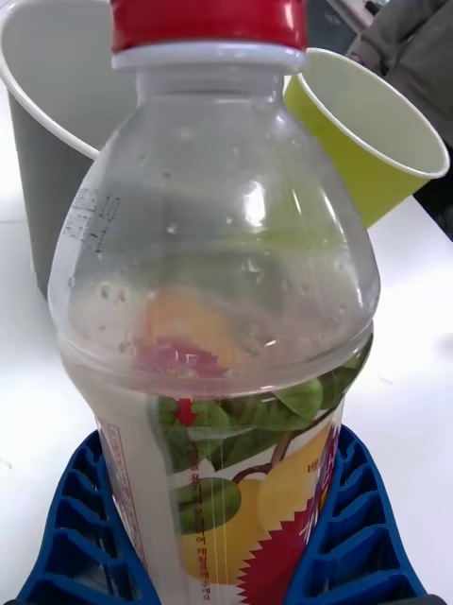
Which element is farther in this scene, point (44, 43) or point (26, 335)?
point (26, 335)

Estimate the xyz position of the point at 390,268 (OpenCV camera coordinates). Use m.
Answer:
(0.289, -0.062, 0.646)

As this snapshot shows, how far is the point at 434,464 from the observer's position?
46.4 cm

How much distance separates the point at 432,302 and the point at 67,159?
637 mm

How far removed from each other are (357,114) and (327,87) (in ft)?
0.188

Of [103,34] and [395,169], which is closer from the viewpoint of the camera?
[103,34]

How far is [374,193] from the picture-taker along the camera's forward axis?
14.94 inches

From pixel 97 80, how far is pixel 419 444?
0.538 metres

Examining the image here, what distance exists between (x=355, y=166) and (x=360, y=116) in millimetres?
186

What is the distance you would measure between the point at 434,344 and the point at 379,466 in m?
0.254

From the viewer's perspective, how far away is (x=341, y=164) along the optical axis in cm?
36.5

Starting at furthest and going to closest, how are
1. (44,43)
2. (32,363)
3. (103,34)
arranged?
1. (32,363)
2. (103,34)
3. (44,43)

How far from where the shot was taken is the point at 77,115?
0.327 metres

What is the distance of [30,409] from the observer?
322 mm

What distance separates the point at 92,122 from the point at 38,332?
0.673 feet

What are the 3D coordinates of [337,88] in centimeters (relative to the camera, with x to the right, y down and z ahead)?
(14.4, -27.8, 47.3)

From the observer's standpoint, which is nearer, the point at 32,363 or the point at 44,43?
the point at 44,43

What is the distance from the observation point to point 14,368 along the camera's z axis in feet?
1.095

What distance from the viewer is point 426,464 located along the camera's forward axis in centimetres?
45.8

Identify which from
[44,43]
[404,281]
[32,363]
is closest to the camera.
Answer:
[44,43]

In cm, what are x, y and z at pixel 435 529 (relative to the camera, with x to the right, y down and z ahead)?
(23.8, 25.5, 41.6)

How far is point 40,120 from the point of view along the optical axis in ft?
0.616

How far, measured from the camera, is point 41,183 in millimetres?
239
